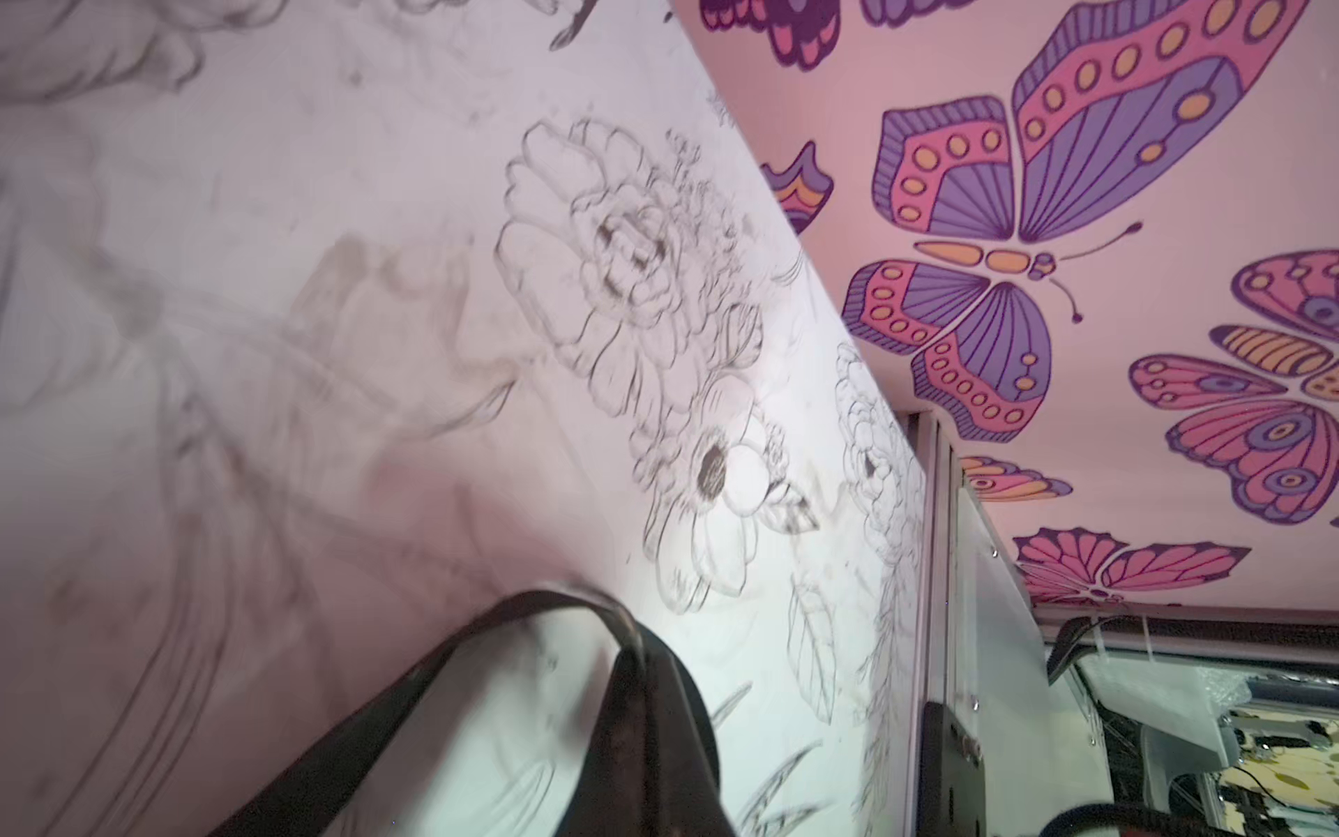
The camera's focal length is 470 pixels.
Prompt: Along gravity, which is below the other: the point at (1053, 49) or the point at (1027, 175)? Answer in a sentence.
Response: Of the point at (1053, 49) and the point at (1027, 175), the point at (1027, 175) is lower.

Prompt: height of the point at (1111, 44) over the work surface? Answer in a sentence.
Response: The point at (1111, 44) is 144 mm above the work surface.

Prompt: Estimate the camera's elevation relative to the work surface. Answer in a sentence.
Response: The lens's height over the work surface is 116 mm.

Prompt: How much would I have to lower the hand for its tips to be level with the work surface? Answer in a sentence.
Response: The fingertips are 38 mm off the work surface.

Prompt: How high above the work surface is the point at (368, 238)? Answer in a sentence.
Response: Measured up from the work surface, the point at (368, 238) is at 0 mm.

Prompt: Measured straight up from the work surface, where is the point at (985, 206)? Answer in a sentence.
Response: The point at (985, 206) is 80 mm above the work surface.

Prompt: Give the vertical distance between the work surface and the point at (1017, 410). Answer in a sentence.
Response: Relative to the work surface, the height of the point at (1017, 410) is 55 mm.

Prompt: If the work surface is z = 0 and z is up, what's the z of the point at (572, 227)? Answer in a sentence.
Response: Relative to the work surface, the height of the point at (572, 227) is 0 mm.

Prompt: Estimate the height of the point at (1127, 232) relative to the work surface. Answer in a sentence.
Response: The point at (1127, 232) is 134 mm above the work surface.

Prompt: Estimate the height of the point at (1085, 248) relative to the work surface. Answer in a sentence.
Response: Measured up from the work surface, the point at (1085, 248) is at 116 mm.

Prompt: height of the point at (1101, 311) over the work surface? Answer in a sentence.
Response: The point at (1101, 311) is 114 mm above the work surface.

